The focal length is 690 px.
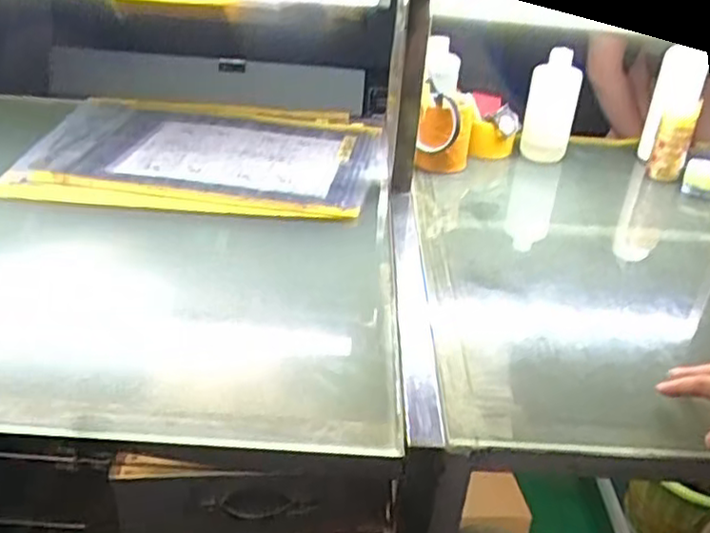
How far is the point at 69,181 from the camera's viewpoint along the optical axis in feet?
3.015

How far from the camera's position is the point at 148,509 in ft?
1.922

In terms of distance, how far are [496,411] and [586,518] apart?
0.783 metres

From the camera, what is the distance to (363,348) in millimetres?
1296

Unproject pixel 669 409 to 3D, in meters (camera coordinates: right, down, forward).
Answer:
(0.282, 0.128, 0.622)

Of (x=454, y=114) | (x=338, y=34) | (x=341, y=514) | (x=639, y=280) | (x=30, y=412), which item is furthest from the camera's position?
(x=338, y=34)

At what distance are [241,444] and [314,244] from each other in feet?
1.826

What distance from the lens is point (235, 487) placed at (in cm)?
58.5

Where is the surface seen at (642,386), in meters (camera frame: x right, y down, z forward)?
(0.268, 0.112, 0.647)

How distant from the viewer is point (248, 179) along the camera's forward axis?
1.007 meters

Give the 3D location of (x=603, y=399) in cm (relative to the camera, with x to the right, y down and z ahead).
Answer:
(22.9, 12.2, 63.8)

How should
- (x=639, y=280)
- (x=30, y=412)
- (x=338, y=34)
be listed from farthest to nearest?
(x=338, y=34)
(x=639, y=280)
(x=30, y=412)

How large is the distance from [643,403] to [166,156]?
75.2 centimetres

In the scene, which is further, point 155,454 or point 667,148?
point 667,148

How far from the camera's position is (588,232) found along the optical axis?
120.5 cm

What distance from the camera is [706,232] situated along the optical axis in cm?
103.3

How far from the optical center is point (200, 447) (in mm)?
554

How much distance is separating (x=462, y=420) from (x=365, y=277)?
24.07 inches

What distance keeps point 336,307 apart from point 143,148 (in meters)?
0.415

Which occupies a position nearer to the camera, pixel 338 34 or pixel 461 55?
pixel 461 55

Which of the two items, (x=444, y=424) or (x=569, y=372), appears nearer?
(x=444, y=424)

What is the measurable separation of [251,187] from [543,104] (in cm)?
50.9

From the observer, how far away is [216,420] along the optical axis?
22.56 inches
